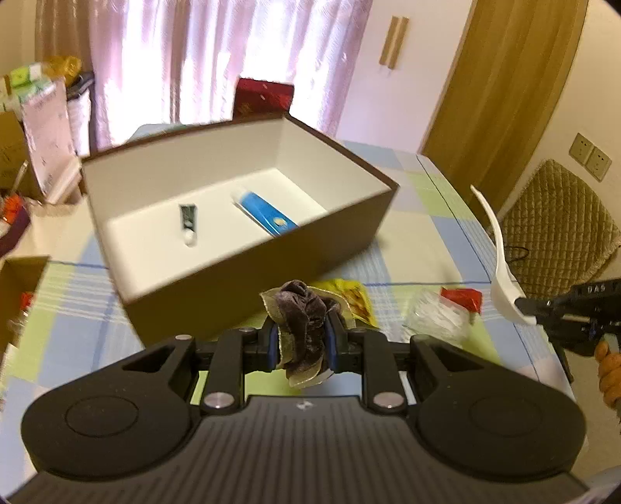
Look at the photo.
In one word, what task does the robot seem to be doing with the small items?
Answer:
Sorting
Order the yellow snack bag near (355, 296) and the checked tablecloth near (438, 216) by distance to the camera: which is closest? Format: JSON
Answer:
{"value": "yellow snack bag"}
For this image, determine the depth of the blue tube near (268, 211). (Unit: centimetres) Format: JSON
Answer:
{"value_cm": 41.4}
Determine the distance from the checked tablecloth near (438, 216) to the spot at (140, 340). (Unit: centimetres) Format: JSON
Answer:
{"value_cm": 55.2}
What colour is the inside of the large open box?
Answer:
The inside of the large open box is white.
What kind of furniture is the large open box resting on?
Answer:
A cloth-covered table
